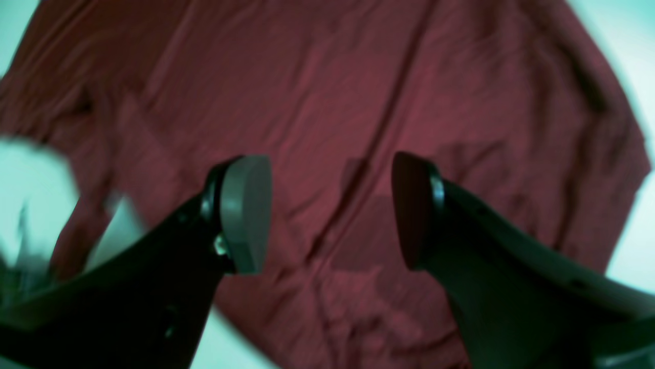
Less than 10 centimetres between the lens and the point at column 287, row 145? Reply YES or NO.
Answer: NO.
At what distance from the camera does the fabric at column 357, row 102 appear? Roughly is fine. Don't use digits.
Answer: Twenty-five centimetres.
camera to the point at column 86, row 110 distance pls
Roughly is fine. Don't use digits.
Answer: Twenty-nine centimetres.
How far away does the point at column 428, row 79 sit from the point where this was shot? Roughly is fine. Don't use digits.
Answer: Twenty-five centimetres.
